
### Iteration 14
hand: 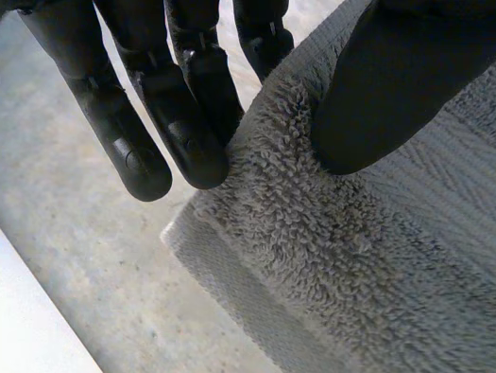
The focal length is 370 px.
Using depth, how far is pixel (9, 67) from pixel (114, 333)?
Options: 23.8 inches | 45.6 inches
23.8 inches
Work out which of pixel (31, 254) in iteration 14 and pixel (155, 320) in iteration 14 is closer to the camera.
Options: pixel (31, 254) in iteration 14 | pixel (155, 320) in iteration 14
pixel (155, 320) in iteration 14

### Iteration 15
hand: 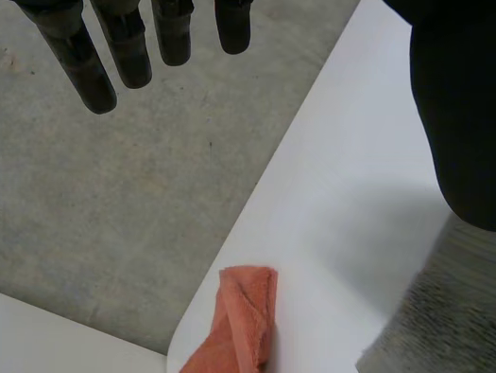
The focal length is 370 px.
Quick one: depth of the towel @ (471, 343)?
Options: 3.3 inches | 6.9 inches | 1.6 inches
6.9 inches
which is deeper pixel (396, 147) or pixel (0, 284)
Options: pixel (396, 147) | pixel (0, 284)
pixel (0, 284)
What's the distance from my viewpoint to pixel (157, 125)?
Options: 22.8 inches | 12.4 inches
22.8 inches
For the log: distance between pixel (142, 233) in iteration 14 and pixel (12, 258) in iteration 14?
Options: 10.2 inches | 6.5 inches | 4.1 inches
10.2 inches
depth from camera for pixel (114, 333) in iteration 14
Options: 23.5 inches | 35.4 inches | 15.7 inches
23.5 inches
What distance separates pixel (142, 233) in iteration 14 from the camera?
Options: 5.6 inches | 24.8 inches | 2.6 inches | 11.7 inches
24.8 inches
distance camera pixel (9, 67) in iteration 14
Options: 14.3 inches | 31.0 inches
31.0 inches
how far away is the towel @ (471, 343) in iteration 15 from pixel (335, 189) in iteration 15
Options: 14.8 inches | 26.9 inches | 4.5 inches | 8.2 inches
8.2 inches
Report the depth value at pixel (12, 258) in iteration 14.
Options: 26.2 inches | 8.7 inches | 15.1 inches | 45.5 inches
26.2 inches
